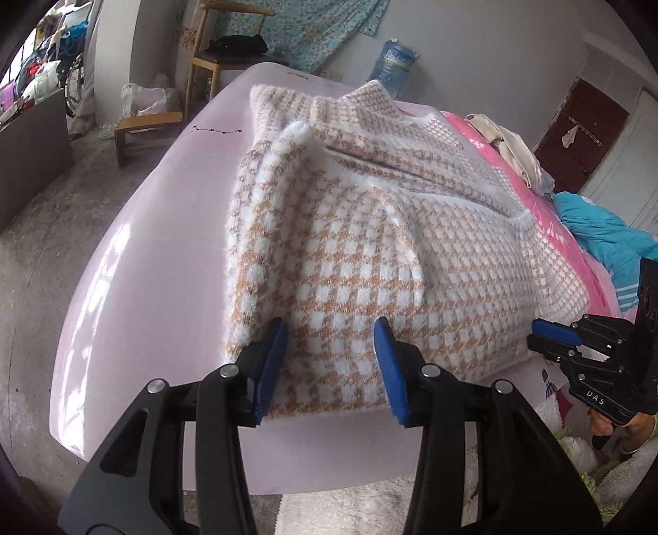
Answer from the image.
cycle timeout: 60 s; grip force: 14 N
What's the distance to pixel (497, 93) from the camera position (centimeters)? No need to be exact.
155
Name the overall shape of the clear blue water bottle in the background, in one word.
Cylindrical
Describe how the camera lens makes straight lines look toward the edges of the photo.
The wide-angle lens makes the scene look bowed and distorted toward the edges.
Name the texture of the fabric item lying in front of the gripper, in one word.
Fuzzy
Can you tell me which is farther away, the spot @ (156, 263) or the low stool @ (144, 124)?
low stool
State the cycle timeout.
The cycle timeout is 60 s.
